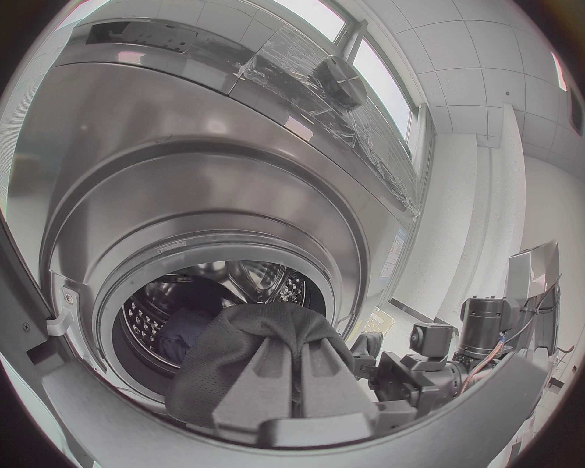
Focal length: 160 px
- From where this photo was taken, how far away is the point at (257, 162)? No need to be exact. Write numbers in words.
- Eleven centimetres
- Any idea how far the point at (257, 162) is from the point at (269, 155)? No need to be exact. Write numbers in words.
- One centimetre
- Tell me which of the point at (306, 195) and the point at (322, 277) sits nearer to the lens.
- The point at (306, 195)
- Depth estimate for the point at (426, 283), please. No need to be exact. Write numbers in words.
- One hundred fifty-seven centimetres
- How far is it from the point at (322, 277) over to the point at (251, 239)? No need to be exact. Write numbers in words.
- Ten centimetres
- the depth at the point at (226, 289)? No need to be exact. Write numbers in words.
- Forty-four centimetres
- Tell me the distance from the viewpoint to the point at (269, 155). No need to be exact. Write numbers in words.
- Eleven centimetres
- If I drew a straight line from the point at (306, 195) to the point at (226, 289), how long would it be? No need to be exact. Write numbers in words.
- Forty-two centimetres
